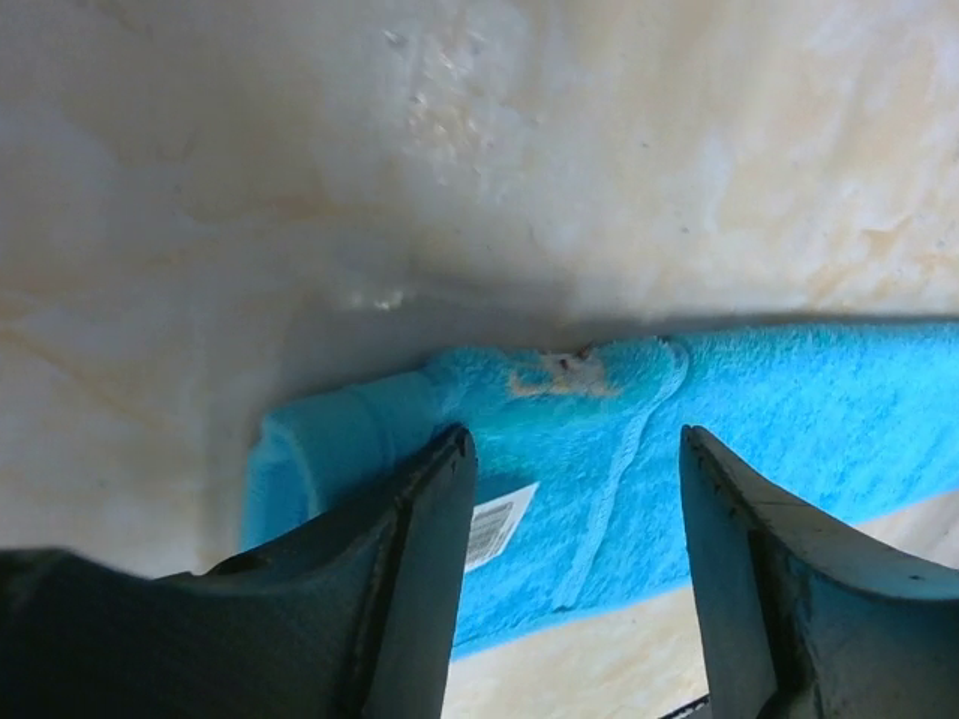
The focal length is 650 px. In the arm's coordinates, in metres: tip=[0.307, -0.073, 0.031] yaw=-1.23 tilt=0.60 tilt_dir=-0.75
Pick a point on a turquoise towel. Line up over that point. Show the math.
Turquoise towel: pixel (875, 412)
Where the gripper would land: (557, 423)
Error right in the picture ≈ 0.162 m
Error up in the picture ≈ -0.075 m
Picture right, in the arm's axes = (cos(yaw), sin(yaw)) = (cos(-1.23), sin(-1.23)) = (0.334, -0.942)
Picture up, in the arm's axes = (-sin(yaw), cos(yaw)) = (0.942, 0.334)
Move = error right * picture right + error up * picture up = 0.162 * (0.334, -0.942) + (-0.075) * (0.942, 0.334) = (-0.017, -0.178) m
Target = tip + move = (0.307, -0.073) + (-0.017, -0.178) = (0.290, -0.251) m
Length of the move = sqrt((-0.017)^2 + (-0.178)^2) = 0.179 m
Already lined up (within 0.02 m)? 0.179 >= 0.02, so no
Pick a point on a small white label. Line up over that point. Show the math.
Small white label: pixel (496, 516)
Where the gripper would land: (557, 423)
Error right in the picture ≈ -0.017 m
Error up in the picture ≈ -0.026 m
Picture right, in the arm's axes = (cos(yaw), sin(yaw)) = (cos(-1.23), sin(-1.23)) = (0.334, -0.942)
Picture up, in the arm's axes = (-sin(yaw), cos(yaw)) = (0.942, 0.334)
Move = error right * picture right + error up * picture up = -0.017 * (0.334, -0.942) + (-0.026) * (0.942, 0.334) = (-0.030, 0.007) m
Target = tip + move = (0.307, -0.073) + (-0.030, 0.007) = (0.277, -0.066) m
Length of the move = sqrt((-0.030)^2 + 0.007^2) = 0.031 m
Already lined up (within 0.02 m)? 0.031 >= 0.02, so no
